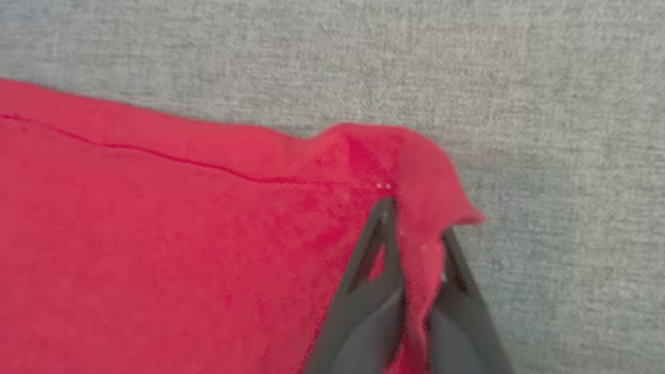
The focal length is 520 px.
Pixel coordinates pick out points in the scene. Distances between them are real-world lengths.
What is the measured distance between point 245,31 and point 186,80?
2.0 cm

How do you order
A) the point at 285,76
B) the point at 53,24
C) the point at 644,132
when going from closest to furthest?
the point at 644,132
the point at 285,76
the point at 53,24

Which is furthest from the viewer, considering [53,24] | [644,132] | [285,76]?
[53,24]

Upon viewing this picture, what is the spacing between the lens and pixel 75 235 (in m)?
0.144

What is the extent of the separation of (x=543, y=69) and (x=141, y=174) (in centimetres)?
10.2

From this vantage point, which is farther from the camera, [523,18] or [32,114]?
[32,114]

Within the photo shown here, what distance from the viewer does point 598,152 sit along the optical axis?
10.6 cm

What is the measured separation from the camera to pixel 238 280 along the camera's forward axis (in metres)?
0.130

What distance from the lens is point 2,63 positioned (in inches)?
6.03

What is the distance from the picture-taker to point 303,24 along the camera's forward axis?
12.5cm

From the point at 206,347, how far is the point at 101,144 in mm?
59

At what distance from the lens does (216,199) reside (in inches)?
5.18

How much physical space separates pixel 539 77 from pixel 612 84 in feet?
0.051

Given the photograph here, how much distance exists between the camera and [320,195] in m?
0.122

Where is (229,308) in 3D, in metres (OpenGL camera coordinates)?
(-0.025, -0.029, -0.131)

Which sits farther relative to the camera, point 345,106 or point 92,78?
point 92,78

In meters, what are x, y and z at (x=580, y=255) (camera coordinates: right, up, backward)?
(0.054, -0.015, -0.108)

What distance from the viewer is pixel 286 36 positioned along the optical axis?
0.127 m

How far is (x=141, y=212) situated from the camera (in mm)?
138

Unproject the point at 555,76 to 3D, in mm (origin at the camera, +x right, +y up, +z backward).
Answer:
(49, 24, -109)

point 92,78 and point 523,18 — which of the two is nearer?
point 523,18

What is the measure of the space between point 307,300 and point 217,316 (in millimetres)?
25
